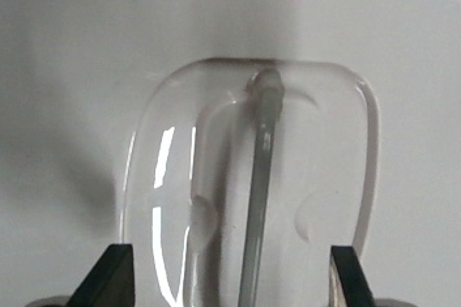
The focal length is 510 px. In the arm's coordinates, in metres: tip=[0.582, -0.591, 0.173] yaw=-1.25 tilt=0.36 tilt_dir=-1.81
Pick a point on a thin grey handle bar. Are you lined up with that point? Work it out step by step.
Thin grey handle bar: pixel (261, 207)
Going straight down, the gripper lands at: (214, 245)
Error right in the image ≈ 0.016 m
Error up in the image ≈ 0.018 m
Image right, in the arm's axes = (cos(yaw), sin(yaw)) = (cos(-1.25), sin(-1.25)) = (0.315, -0.949)
Image up, in the arm's axes = (-sin(yaw), cos(yaw)) = (0.949, 0.315)
Move = error right * image right + error up * image up = 0.016 * (0.315, -0.949) + 0.018 * (0.949, 0.315) = (0.022, -0.010) m
Target = tip + move = (0.582, -0.591) + (0.022, -0.010) = (0.604, -0.601) m
Distance to move = sqrt(0.022^2 + (-0.010)^2) = 0.024 m
Lined up (within 0.02 m)? 0.024 >= 0.02, so no
